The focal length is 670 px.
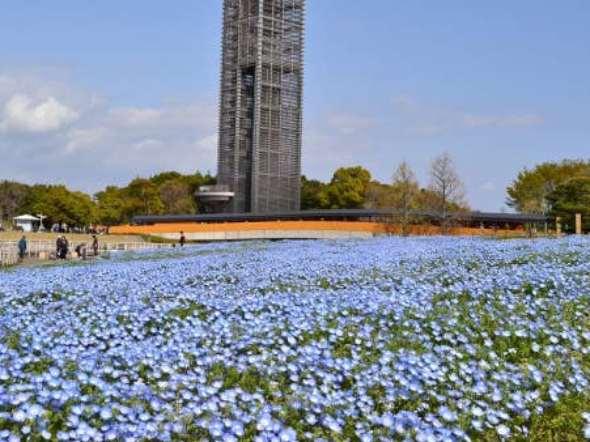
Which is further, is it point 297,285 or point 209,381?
point 297,285

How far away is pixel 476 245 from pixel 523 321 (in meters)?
13.4

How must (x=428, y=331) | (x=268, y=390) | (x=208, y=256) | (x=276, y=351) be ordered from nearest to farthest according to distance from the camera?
(x=268, y=390)
(x=276, y=351)
(x=428, y=331)
(x=208, y=256)

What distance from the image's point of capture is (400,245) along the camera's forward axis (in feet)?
78.9

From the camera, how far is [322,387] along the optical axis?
5.71m

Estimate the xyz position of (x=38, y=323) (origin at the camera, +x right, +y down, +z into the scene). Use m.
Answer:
(-3.06, 1.23, 7.89)

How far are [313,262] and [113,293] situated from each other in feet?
20.0

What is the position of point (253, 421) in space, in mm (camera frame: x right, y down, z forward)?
(-314, 1497, 5008)

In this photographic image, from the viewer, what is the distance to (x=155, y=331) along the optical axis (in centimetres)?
789

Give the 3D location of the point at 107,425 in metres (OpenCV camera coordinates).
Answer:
(-1.34, 1.47, 4.79)

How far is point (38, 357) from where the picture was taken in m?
6.33

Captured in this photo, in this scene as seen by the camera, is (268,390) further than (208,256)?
No

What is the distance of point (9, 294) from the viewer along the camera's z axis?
10.7 metres

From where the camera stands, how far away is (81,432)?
14.6 feet

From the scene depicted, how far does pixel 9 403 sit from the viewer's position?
4.89 meters

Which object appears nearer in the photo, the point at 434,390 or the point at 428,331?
the point at 434,390

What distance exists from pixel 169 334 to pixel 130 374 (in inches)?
53.3

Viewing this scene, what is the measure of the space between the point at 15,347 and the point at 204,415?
3.04 m

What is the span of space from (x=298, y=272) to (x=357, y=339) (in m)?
5.93

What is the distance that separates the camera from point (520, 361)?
23.5 feet

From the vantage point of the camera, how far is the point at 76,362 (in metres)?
6.12

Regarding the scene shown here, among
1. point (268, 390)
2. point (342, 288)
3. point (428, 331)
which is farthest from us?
point (342, 288)

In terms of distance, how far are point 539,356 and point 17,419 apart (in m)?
5.29
